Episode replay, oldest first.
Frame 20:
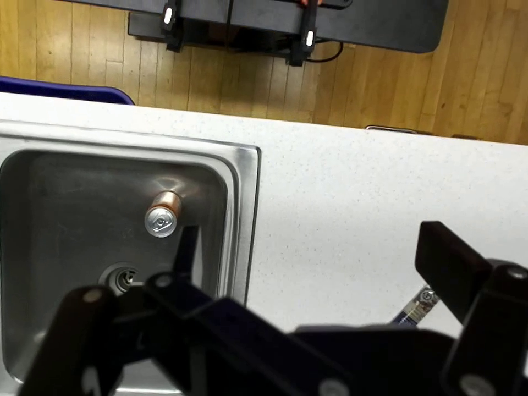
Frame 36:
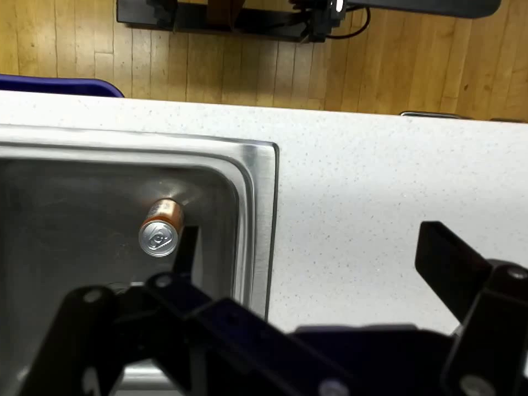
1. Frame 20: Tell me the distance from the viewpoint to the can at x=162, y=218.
Maybe 68.4 centimetres.
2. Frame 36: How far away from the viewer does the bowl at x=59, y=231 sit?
Close to 61.1 centimetres.
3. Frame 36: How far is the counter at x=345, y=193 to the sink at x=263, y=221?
The distance is about 11.9 centimetres.
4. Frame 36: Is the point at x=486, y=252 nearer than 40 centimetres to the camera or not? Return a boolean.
False
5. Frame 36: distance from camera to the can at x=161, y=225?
Its depth is about 56.5 centimetres.
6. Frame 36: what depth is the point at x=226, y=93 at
Around 137.1 centimetres.
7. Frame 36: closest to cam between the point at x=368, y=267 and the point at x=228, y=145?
It looks like the point at x=228, y=145 is nearer.
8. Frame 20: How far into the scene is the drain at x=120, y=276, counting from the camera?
The drain at x=120, y=276 sits about 77.1 centimetres away.
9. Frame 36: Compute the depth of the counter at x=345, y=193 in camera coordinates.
About 55.6 centimetres from the camera.
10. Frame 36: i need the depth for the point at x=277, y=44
It's 135.4 centimetres away.
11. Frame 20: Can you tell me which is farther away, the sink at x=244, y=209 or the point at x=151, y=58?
I think the point at x=151, y=58.
